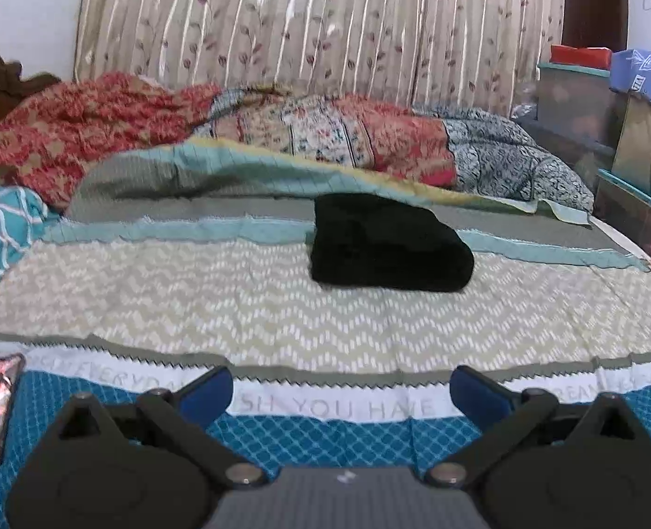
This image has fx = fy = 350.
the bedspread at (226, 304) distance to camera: 40.3 cm
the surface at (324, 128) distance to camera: 77.7 cm
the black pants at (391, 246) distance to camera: 43.6 cm
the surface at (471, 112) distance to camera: 103.3 cm
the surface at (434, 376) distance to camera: 32.4 cm
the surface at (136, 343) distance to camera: 32.9 cm
